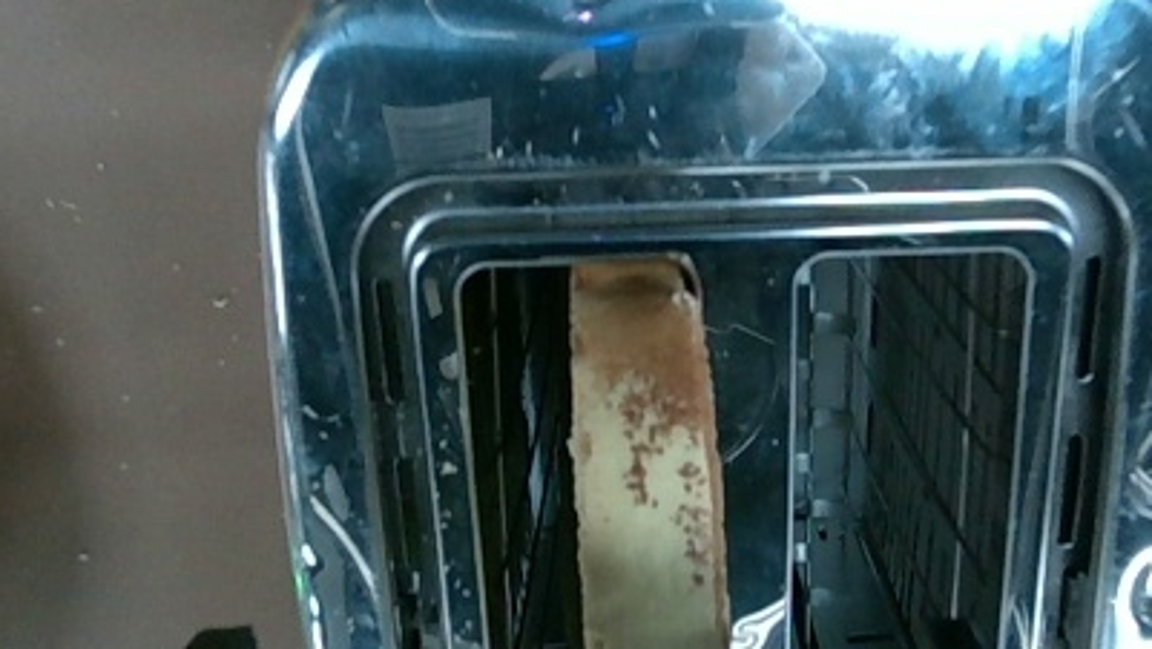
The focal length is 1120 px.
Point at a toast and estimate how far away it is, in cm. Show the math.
Pixel: (653, 578)
Endpoints: (581, 594), (724, 586)
Size in pixels = √((724 - 581)² + (594 - 586)²) = 143 px
Real size ≈ 2.0 cm
Depth = focal length · real size / size in pixels = 1120 · 2.0 / 143 = 15.7 cm
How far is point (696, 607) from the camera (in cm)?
15.1
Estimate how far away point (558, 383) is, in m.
0.23
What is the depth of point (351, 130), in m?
0.16
